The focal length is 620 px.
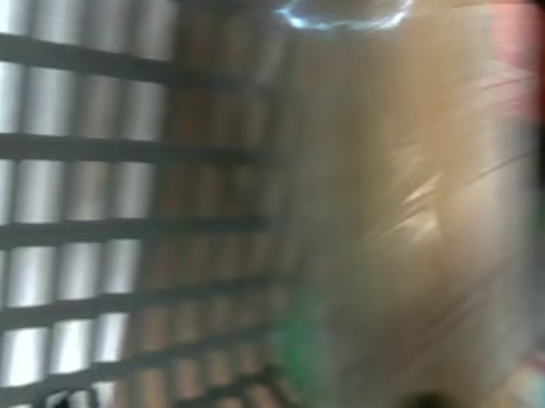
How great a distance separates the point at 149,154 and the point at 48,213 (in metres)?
0.05

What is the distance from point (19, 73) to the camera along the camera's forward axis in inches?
8.89

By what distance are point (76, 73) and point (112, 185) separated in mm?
52

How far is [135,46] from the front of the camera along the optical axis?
25.9 centimetres

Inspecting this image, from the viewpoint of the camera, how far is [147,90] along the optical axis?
26.9cm

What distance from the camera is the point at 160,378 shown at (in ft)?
1.04

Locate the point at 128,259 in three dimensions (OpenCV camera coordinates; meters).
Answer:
(-0.068, 0.026, 0.287)

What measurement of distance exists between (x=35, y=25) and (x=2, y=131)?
0.136ft

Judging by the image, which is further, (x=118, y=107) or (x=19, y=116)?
(x=118, y=107)

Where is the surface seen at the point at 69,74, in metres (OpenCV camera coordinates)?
(-0.081, -0.051, 0.241)

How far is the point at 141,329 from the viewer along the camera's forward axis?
0.994ft

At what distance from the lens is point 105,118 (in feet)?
0.85

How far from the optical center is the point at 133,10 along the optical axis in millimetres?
254

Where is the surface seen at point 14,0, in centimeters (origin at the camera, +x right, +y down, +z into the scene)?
(-9.3, -7.3, 21.7)

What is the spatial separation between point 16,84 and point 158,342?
0.488 feet

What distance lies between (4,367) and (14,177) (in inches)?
3.20

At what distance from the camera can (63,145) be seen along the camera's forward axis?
247mm

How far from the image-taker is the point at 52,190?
248 millimetres
